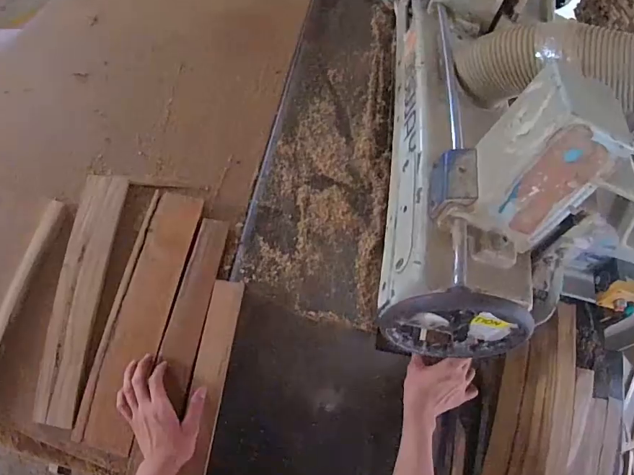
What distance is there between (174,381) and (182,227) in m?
0.28

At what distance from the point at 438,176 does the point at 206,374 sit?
0.46m

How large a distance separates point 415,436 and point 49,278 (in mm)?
641

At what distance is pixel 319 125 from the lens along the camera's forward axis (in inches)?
36.86

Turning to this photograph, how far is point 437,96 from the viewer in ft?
2.53

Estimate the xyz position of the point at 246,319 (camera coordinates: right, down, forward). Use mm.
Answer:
(-113, 136, 713)

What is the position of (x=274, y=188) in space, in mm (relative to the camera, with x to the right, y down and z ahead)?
(-80, -93, 837)

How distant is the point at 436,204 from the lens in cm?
62.3

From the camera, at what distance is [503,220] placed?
1.927 feet

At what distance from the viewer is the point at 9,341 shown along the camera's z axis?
0.59 metres

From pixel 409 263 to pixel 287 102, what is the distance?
517 mm

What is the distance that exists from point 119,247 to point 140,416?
0.993 ft

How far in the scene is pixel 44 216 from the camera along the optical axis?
714 millimetres

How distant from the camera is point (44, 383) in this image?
576mm

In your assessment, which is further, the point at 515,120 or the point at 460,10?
the point at 460,10

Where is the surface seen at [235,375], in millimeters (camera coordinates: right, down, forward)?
(-123, 217, 664)

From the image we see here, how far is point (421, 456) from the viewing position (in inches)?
22.01

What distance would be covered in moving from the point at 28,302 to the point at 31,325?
44 mm

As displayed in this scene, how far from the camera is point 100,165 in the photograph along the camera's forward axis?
802 mm
